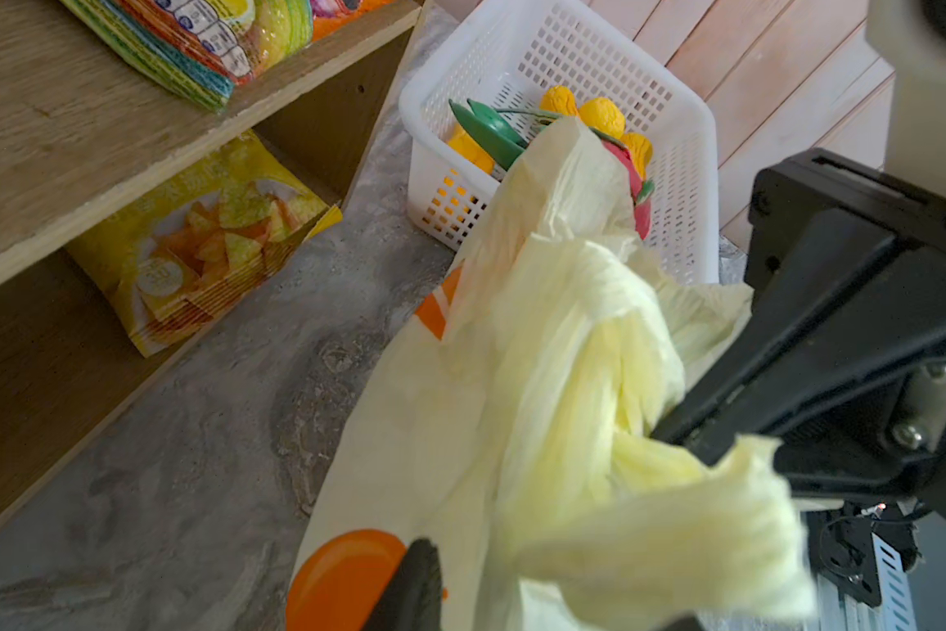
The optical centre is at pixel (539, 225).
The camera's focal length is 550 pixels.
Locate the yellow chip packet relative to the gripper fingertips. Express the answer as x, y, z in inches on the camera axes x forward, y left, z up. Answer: (8.4, 6.8, 2.3)
